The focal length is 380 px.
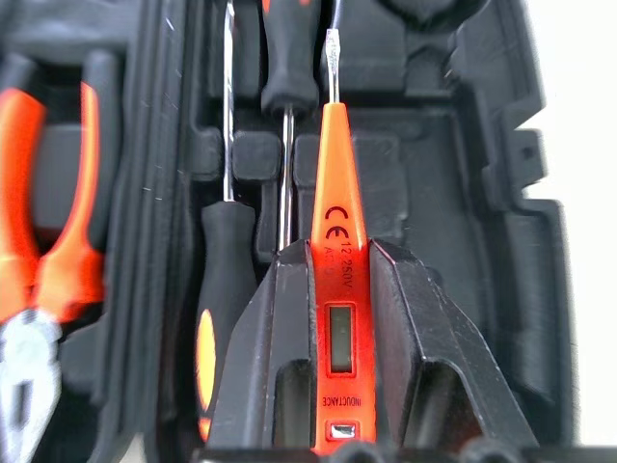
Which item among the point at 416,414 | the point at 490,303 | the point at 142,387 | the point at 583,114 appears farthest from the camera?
the point at 583,114

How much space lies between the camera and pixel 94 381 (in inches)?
4.65

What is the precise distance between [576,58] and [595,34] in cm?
1.7

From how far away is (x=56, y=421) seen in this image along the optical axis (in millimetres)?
118

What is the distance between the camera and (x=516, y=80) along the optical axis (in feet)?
0.47

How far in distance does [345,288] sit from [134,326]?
0.230 feet

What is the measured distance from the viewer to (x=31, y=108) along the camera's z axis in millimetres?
143

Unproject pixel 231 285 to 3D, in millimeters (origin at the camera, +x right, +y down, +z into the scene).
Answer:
(-24, 17, 126)

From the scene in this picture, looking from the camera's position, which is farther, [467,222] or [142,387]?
[467,222]

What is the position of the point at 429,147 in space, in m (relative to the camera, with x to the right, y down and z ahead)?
(0.050, -0.035, 0.154)

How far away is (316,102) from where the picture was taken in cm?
14.7

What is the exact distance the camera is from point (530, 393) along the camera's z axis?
0.408 ft

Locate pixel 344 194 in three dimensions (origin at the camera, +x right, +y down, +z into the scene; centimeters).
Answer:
(1.0, -1.1, 10.2)

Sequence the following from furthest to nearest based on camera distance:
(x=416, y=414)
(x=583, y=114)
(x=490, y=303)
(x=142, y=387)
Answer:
(x=583, y=114) > (x=490, y=303) > (x=142, y=387) > (x=416, y=414)

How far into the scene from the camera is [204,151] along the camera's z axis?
139 mm

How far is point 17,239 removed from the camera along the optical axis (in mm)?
128

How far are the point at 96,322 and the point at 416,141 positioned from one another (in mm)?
135

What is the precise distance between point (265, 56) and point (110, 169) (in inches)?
2.98

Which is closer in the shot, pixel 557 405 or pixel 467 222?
pixel 557 405

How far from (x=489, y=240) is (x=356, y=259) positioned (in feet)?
0.24

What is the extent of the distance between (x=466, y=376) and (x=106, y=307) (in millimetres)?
110

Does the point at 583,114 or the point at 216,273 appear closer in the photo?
the point at 216,273

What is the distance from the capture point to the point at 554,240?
0.13 m
